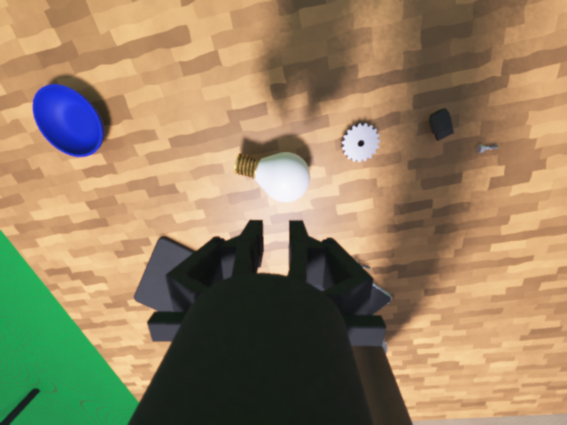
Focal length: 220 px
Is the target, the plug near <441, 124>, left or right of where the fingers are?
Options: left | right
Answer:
right
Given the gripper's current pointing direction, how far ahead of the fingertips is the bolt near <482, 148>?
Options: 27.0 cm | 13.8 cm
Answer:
13.8 cm
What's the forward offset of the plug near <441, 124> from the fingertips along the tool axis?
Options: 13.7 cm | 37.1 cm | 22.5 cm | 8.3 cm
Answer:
13.7 cm
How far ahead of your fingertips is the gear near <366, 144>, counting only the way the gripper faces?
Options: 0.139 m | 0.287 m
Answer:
0.139 m
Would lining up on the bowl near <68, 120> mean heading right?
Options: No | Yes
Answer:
No
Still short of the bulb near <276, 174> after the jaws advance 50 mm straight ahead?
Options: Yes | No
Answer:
Yes
